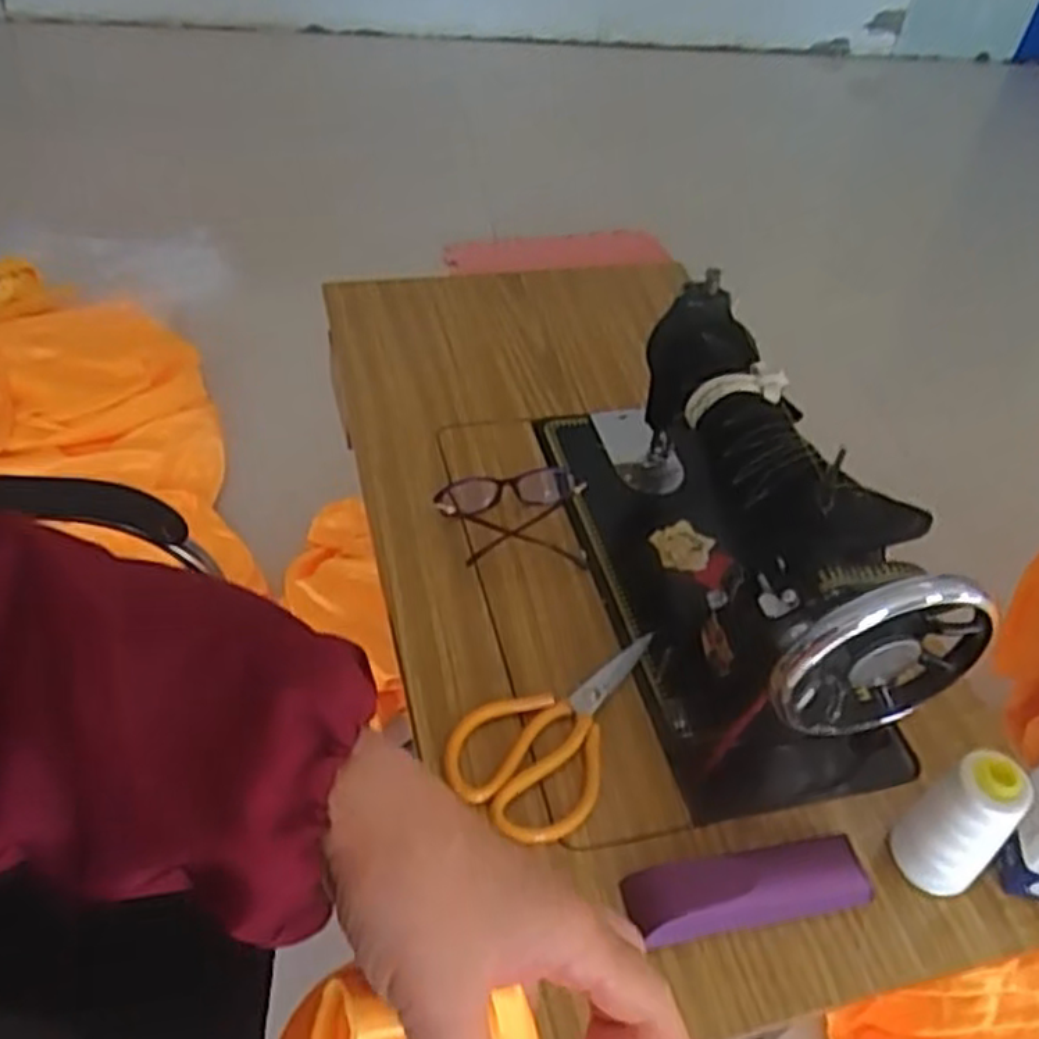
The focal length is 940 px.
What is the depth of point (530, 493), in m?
0.765
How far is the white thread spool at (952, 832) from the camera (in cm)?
59.0
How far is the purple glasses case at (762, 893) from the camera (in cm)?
59.0
